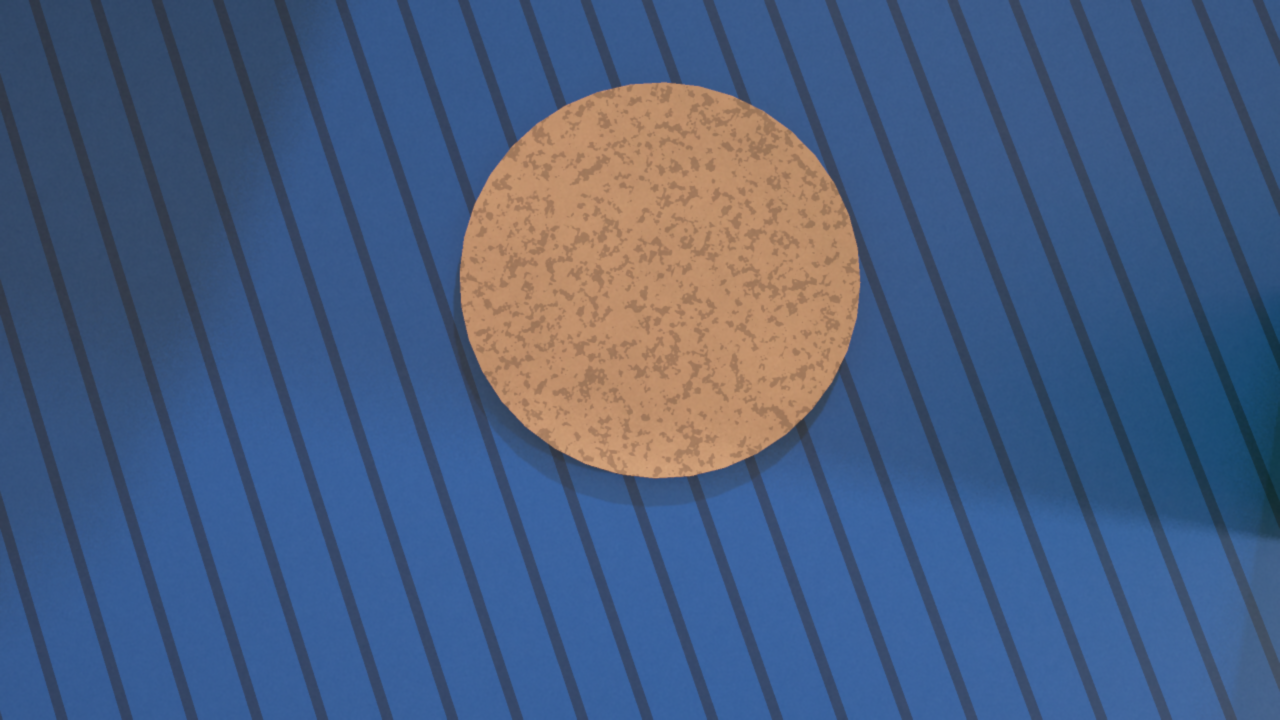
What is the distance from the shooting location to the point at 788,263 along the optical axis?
0.294 m

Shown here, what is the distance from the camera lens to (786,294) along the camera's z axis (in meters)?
0.294

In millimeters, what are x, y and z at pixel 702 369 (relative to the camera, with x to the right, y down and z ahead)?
(14, 2, 292)

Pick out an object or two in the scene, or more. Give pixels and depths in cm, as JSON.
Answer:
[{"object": "coaster", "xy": [659, 280], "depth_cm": 29.4}]

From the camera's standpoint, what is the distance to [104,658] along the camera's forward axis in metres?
0.289

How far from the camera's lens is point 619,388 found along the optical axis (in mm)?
291

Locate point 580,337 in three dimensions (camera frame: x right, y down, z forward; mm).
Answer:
(-13, -5, 293)

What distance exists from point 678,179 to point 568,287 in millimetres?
34

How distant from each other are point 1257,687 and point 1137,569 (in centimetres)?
3.5

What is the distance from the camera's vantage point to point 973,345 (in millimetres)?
297

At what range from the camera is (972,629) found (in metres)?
0.290

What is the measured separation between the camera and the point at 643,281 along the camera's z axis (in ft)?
0.964

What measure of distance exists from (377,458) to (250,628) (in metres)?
0.045

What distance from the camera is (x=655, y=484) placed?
0.293 m

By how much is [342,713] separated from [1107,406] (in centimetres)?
17.9
